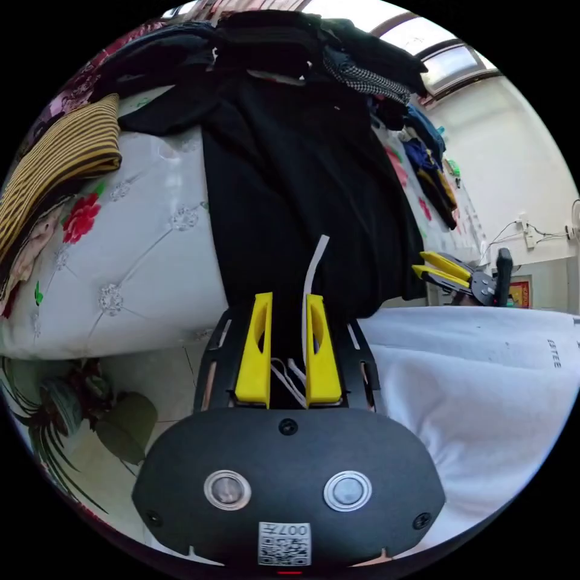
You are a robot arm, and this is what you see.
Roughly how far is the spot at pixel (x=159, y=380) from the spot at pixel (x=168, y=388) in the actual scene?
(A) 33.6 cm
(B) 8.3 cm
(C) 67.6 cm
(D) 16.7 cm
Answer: B
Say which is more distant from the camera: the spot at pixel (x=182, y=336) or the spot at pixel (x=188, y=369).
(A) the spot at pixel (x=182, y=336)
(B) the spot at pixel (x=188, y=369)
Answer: B
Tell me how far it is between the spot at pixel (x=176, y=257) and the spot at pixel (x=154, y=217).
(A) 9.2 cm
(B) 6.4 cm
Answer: B
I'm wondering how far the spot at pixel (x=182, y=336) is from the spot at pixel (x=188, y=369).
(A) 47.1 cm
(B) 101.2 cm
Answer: B
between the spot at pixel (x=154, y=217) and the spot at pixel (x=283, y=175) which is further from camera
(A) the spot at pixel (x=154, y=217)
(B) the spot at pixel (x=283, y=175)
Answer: B
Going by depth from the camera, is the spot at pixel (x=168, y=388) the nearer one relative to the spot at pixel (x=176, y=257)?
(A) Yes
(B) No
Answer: B
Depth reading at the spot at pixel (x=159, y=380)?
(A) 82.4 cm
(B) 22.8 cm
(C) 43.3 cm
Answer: A
